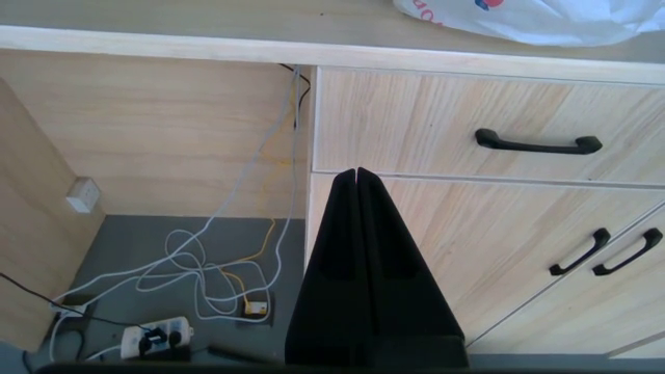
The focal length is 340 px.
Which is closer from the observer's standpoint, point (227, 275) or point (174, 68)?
point (174, 68)

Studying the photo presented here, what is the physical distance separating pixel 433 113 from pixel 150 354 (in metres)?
0.987

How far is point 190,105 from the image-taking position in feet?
2.774

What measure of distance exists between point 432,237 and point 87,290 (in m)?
1.049

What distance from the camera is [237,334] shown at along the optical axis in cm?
99.6

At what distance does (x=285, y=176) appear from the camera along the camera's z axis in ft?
3.442

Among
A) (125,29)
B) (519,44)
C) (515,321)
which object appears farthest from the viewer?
(515,321)

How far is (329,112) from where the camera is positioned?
1.029ft

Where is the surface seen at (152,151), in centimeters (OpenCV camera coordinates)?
(-51.2, -11.9, 95.5)

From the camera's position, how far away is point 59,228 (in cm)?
96.5

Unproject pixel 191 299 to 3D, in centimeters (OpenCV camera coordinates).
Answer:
(-43.4, 31.2, 103.2)

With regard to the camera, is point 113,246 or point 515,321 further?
point 113,246

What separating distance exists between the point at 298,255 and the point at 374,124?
87.8 cm

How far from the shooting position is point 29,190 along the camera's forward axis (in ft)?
2.828

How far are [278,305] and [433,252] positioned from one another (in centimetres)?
67.8

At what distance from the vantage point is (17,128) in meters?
0.817

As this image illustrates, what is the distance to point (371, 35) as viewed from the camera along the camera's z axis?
0.280 m
